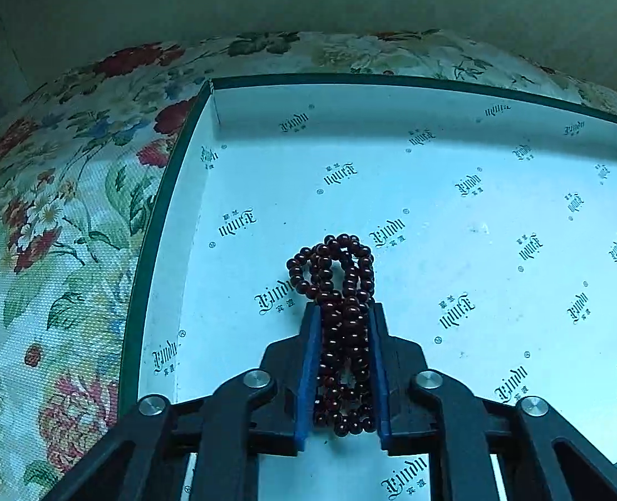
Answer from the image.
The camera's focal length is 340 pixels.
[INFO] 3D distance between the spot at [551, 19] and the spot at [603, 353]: 0.43 m
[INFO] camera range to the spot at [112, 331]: 0.14 m
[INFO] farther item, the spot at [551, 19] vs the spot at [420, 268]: the spot at [551, 19]
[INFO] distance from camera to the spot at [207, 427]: 0.06 m
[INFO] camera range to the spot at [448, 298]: 0.14 m
